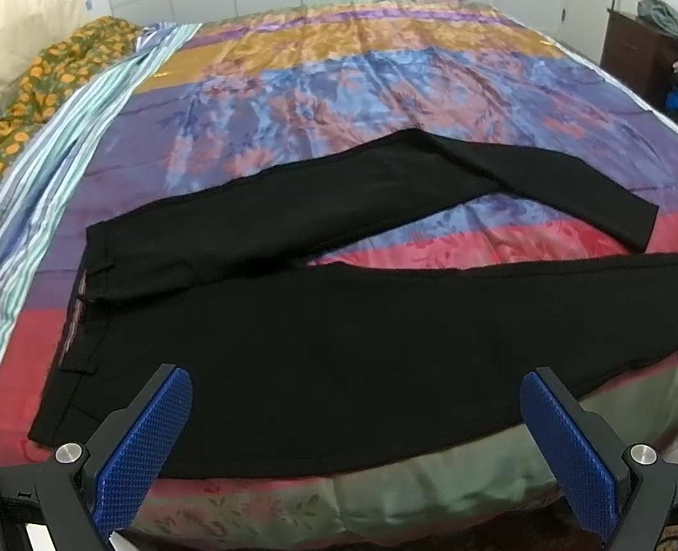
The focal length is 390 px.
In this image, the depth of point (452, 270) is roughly 41.4 cm.
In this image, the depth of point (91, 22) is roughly 119.8 cm.
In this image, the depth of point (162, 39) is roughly 134.8 cm.
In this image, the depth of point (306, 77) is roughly 83.0 cm.
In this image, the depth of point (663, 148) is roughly 55.1 cm.
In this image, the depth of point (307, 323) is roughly 38.1 cm.
